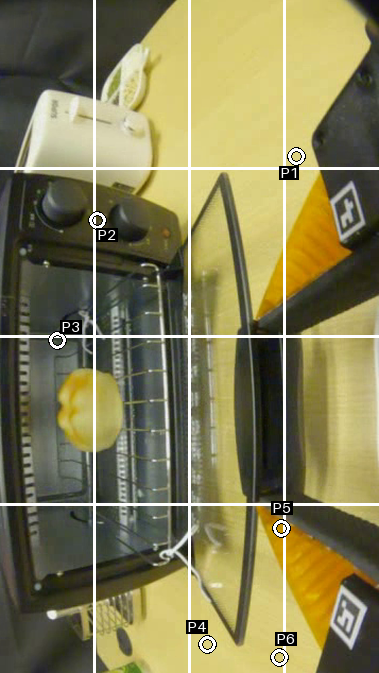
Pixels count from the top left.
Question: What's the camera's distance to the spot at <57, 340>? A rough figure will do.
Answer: 422 millimetres

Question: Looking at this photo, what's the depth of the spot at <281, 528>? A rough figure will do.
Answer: 118 millimetres

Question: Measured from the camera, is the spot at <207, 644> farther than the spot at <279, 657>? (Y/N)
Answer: Y

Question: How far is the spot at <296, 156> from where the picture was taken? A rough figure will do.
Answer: 241 millimetres

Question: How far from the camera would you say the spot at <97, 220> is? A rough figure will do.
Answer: 261 millimetres

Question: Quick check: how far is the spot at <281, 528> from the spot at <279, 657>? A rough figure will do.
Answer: 202 millimetres

